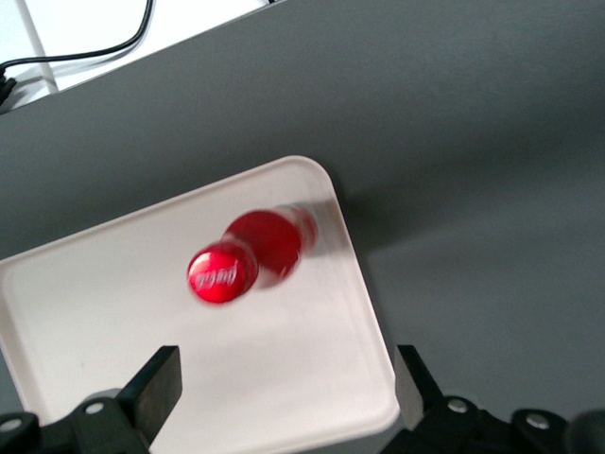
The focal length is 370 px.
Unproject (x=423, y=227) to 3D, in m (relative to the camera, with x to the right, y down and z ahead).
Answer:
(0.104, 0.000, 0.323)

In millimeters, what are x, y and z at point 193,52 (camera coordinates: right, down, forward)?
(-103, -160, 330)

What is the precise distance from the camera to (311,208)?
330 millimetres

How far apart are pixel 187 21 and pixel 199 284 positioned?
11.83 inches

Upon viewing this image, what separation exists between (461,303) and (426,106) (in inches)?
6.95

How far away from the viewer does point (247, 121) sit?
330mm

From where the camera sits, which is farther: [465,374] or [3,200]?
[3,200]

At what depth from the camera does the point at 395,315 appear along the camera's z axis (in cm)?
33.3

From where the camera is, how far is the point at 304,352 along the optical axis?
13.56 inches

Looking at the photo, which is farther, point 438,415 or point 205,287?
point 205,287

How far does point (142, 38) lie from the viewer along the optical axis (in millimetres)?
351

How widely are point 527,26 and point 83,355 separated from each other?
1.684 feet

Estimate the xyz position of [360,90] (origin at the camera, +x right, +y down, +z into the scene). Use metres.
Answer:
(0.047, -0.120, 0.318)

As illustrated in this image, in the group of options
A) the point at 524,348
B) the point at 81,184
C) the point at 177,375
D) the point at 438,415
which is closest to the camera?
the point at 438,415

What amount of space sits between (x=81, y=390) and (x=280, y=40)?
400 mm

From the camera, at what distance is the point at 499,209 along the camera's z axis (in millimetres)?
315

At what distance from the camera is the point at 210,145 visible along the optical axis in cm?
33.6

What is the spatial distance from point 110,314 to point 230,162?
19.7cm

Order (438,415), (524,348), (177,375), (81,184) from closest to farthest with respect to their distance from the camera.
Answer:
1. (438,415)
2. (177,375)
3. (524,348)
4. (81,184)

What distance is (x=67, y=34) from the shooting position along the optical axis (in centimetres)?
35.8

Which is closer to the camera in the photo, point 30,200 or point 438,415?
point 438,415

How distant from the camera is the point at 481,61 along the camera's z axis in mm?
305

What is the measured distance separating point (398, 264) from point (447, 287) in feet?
0.16
